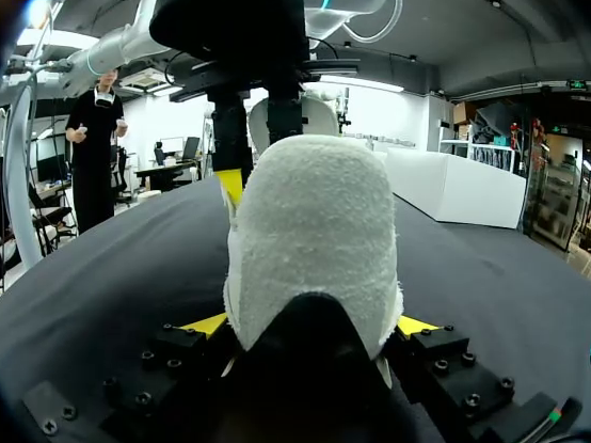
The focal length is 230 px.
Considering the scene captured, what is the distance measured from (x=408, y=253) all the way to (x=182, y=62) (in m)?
5.752

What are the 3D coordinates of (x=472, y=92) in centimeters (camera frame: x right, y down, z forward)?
(349.5, -272.1, 290.8)

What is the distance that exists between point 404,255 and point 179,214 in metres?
0.374

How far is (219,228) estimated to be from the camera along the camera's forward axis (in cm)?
31.2

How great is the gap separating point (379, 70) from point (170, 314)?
5.210 m

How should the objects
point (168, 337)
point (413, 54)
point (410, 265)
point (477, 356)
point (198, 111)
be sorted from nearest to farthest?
point (168, 337) → point (477, 356) → point (410, 265) → point (413, 54) → point (198, 111)

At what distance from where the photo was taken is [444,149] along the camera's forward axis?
152.38 inches

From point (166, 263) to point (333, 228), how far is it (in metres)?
0.212

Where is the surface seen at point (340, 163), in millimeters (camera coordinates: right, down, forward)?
(14, -18, 68)

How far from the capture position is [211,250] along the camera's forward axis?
0.810 feet

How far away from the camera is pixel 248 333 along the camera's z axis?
7.4 centimetres

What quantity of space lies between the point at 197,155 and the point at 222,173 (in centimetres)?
235.9

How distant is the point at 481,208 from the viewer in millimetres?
376

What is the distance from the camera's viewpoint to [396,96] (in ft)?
12.733

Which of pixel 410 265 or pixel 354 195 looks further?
pixel 410 265

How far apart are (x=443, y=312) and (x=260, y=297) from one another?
163 millimetres

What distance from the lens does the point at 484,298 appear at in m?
0.155

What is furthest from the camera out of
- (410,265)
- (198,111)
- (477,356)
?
(198,111)

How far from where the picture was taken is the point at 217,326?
87 mm

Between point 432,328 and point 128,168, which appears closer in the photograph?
point 432,328

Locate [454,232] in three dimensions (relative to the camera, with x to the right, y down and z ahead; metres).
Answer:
(0.296, 0.016, 0.341)

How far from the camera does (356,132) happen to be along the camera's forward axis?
412.2 centimetres

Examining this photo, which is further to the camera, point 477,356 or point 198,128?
point 198,128
